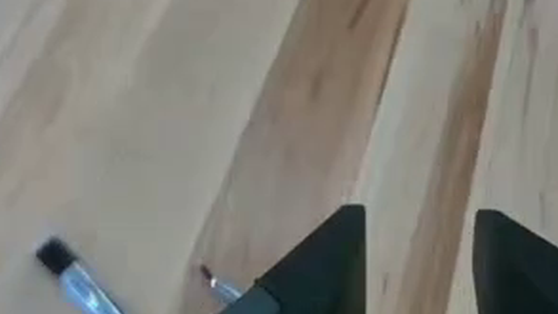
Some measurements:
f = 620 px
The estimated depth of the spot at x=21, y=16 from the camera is 222 mm.
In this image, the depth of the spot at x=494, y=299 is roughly 90 mm.
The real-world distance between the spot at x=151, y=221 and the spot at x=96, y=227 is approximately 16 mm.
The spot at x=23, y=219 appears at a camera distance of 196 mm.
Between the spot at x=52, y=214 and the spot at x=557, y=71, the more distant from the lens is the spot at x=557, y=71.
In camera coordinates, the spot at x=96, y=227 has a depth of 199 mm.
